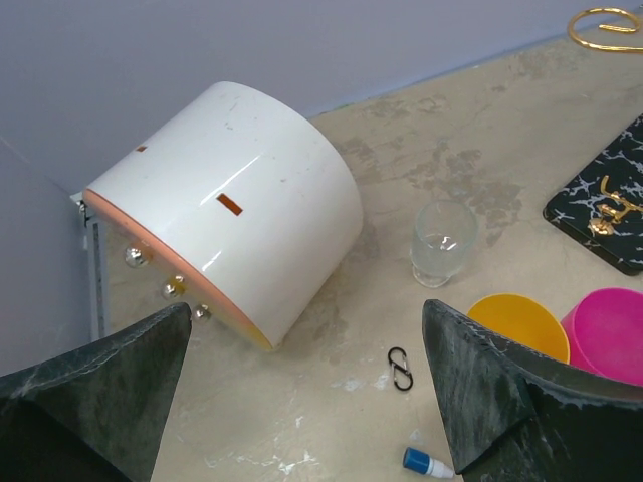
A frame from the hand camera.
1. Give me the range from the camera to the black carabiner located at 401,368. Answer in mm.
Its depth is about 465 mm.
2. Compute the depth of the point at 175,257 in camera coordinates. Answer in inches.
About 12 in from the camera.
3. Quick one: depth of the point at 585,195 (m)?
Looks like 0.53 m.
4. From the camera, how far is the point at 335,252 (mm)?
Approximately 413 mm.
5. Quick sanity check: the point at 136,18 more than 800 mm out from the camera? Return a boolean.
False
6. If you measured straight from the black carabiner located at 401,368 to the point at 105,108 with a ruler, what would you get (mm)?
About 553 mm.
